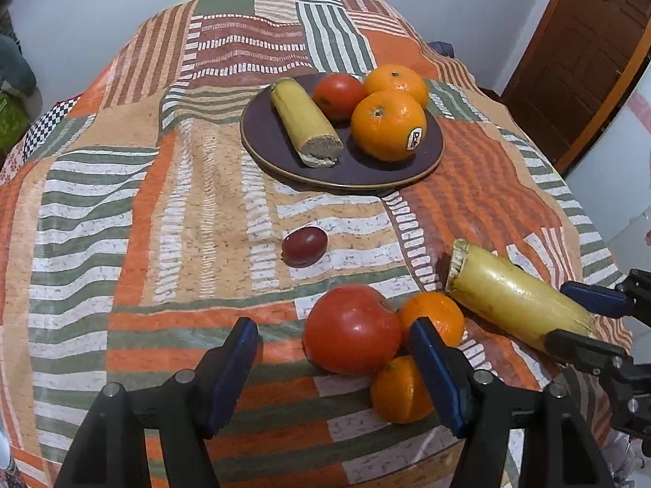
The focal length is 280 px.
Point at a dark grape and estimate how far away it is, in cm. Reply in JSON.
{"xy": [303, 243], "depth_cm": 15.8}
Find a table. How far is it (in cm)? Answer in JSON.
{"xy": [110, 230], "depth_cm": 15.9}
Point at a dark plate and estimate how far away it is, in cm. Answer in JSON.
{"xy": [271, 150], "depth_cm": 20.7}
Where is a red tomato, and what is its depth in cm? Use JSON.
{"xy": [351, 327], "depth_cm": 11.3}
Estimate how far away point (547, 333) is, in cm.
11.5
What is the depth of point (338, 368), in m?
0.12
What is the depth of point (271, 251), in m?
0.17
